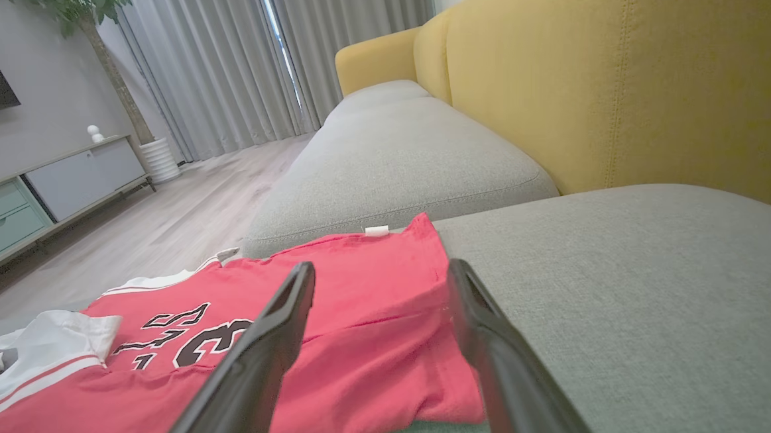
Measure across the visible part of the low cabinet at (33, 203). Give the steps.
Physical size ≈ 36.1 cm
Edge pixels: (16, 173), (50, 234)
Size in pixels = √((50 - 16)² + (234 - 173)²) = 70 px
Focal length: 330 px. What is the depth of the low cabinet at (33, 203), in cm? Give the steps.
Distance from the camera = focal length × physical size / size in pixels = 330 × 36.1 / 70 = 170.2 cm
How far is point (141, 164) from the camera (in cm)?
258.2
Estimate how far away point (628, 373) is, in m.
0.17
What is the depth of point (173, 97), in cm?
330.6
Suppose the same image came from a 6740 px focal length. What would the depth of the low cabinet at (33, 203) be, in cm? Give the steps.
Distance from the camera = focal length × physical size / size in pixels = 6740 × 36.1 / 70 = 3475.9 cm
